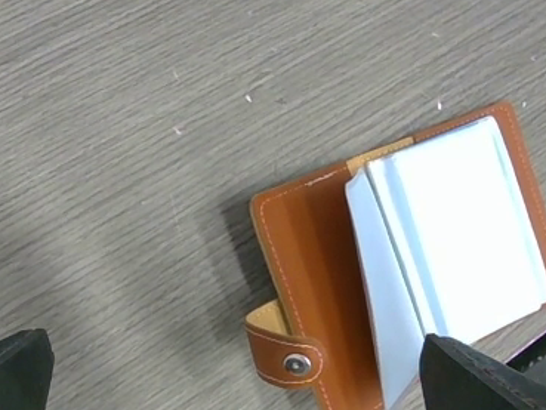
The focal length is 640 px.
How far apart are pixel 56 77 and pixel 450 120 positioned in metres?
0.177

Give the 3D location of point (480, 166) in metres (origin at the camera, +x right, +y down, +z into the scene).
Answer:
(0.096, -0.017, 0.304)

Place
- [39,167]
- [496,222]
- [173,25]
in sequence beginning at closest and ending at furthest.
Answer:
[39,167]
[173,25]
[496,222]

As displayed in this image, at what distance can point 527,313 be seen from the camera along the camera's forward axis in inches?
12.14

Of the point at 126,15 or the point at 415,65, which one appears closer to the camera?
the point at 126,15

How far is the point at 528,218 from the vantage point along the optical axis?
0.311m

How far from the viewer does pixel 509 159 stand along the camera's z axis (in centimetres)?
31.6

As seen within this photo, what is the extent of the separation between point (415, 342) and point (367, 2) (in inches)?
6.11

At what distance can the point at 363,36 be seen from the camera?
30.0 centimetres

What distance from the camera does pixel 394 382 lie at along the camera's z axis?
25.4cm

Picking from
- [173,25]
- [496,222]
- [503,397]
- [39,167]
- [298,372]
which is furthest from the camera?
[496,222]

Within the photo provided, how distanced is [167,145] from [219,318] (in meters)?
0.075

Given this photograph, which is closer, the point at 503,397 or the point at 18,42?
the point at 503,397

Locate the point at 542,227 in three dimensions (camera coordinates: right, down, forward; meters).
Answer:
(0.131, 0.011, 0.318)

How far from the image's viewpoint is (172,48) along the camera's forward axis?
268mm

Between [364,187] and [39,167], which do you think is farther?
[364,187]

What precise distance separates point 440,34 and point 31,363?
251 millimetres

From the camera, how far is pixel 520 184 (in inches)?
12.46

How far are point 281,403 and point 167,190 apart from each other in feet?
0.343

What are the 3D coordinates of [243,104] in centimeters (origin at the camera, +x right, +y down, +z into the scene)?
(-1.3, -4.2, 27.7)

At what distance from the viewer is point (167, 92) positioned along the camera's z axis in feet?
0.874

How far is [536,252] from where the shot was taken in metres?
0.311
